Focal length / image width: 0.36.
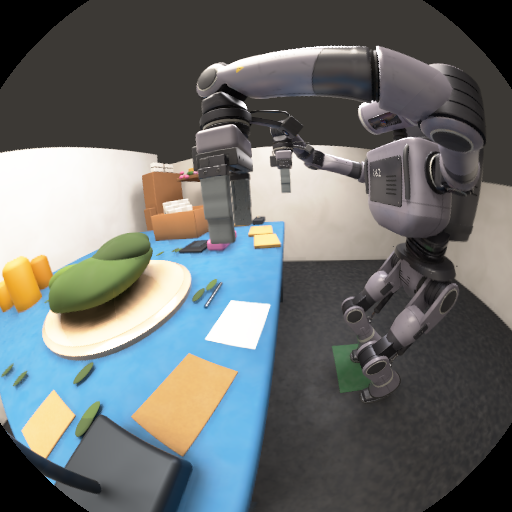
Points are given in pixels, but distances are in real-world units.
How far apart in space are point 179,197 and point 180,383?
239.3cm

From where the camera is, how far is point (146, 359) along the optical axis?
260mm

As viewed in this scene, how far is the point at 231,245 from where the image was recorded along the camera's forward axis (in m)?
0.904

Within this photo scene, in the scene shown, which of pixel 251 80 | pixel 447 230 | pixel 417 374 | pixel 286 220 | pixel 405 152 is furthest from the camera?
pixel 286 220

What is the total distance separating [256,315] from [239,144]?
324 millimetres

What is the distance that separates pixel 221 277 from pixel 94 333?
0.406 meters

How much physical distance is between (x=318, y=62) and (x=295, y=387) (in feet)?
3.825

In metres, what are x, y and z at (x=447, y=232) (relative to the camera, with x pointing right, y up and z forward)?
(0.615, 0.075, 0.357)

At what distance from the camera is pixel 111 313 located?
34.8 centimetres

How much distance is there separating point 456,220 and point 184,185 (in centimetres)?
278.4

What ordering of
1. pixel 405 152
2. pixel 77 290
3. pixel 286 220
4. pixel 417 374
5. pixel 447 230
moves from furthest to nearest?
1. pixel 286 220
2. pixel 417 374
3. pixel 447 230
4. pixel 405 152
5. pixel 77 290

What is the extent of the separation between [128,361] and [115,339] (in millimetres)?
60

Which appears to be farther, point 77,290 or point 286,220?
point 286,220

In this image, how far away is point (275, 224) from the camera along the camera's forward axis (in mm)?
1339

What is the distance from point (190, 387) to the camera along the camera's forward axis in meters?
0.214

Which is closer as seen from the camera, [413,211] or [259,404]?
[259,404]

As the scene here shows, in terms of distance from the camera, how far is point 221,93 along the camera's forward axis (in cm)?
16.0

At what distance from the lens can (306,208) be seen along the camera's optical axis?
2239 mm

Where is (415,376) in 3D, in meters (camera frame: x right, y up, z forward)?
(0.965, -0.729, 0.638)

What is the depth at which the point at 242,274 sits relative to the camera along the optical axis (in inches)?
23.04

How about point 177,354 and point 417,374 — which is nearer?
point 177,354

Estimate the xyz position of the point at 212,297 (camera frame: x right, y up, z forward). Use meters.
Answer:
(-0.110, -0.105, 0.450)

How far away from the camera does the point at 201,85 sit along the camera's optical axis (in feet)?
0.519
